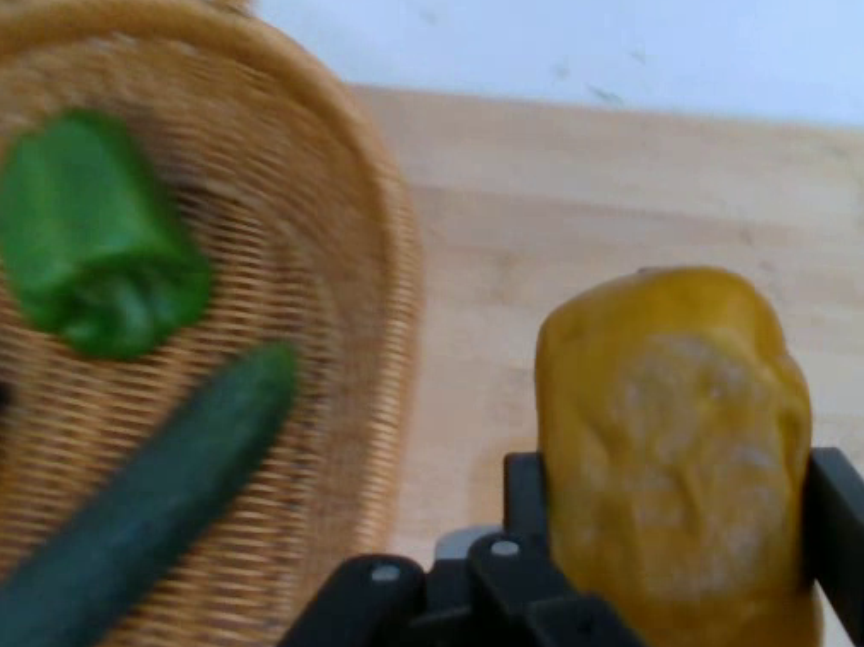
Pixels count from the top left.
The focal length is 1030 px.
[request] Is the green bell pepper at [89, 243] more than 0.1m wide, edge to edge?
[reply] no
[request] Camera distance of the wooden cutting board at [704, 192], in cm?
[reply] 40.6cm
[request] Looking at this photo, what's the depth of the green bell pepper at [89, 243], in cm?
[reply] 36.1cm
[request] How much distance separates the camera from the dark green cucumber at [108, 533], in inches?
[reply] 13.4in
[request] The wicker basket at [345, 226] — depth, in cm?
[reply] 40.4cm
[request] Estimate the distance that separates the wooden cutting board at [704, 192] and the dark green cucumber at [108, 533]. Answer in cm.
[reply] 25.0cm
